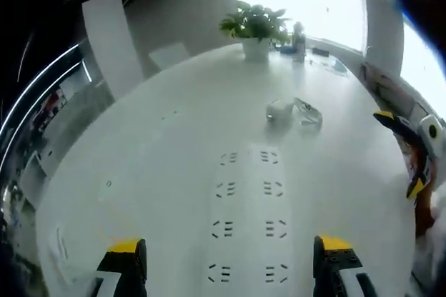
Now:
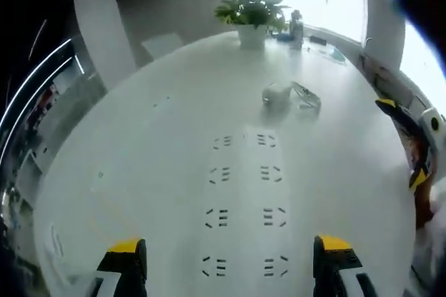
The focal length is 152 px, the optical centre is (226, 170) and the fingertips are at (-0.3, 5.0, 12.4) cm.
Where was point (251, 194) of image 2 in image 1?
[254, 208]
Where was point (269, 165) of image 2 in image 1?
[271, 181]
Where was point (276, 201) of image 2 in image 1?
[278, 214]
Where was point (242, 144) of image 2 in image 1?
[247, 161]
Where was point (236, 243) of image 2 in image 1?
[240, 252]
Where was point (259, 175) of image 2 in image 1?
[262, 190]
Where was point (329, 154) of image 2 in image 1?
[329, 168]
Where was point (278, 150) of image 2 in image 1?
[280, 166]
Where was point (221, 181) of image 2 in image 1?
[226, 195]
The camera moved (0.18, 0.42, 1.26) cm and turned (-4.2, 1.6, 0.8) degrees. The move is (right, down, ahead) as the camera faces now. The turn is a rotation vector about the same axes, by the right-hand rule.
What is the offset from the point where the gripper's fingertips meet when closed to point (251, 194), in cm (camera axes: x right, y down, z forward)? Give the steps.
In image 1: (254, 208)
Lens distortion: small
Corrected for the turn = (254, 208) rotated by (4.2, -1.6, -0.8) degrees = (250, 196)
Disparity in y = 196 − 194 = 2 px, too small to triangulate
Depth ≈ 13.9 cm
Right of the camera = (x − centre x) × depth ÷ focal length = (251 − 226) × 13.9 ÷ 152 = 2.3 cm
Down from the camera = (y − centre y) × depth ÷ focal length = (194 − 170) × 13.9 ÷ 152 = 2.2 cm
Offset = (right, down, depth) − fingertips = (2.3, 2.2, 13.9) − (-0.3, 5.0, 12.4) = (2.6, -2.8, 1.5) cm
Would the fingertips close on that exact spot? no
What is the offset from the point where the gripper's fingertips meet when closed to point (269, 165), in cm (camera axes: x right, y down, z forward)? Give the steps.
In image 1: (271, 181)
Lens distortion: small
Corrected for the turn = (271, 181) rotated by (4.2, -1.6, -0.8) degrees = (266, 169)
Disparity in y = 169 − 165 = 4 px, too small to triangulate
Depth ≈ 15.6 cm
Right of the camera = (x − centre x) × depth ÷ focal length = (269 − 226) × 15.6 ÷ 152 = 4.4 cm
Down from the camera = (y − centre y) × depth ÷ focal length = (165 − 170) × 15.6 ÷ 152 = -0.5 cm
Offset = (right, down, depth) − fingertips = (4.4, -0.5, 15.6) − (-0.3, 5.0, 12.4) = (4.7, -5.5, 3.2) cm
Would the fingertips close on that exact spot? no
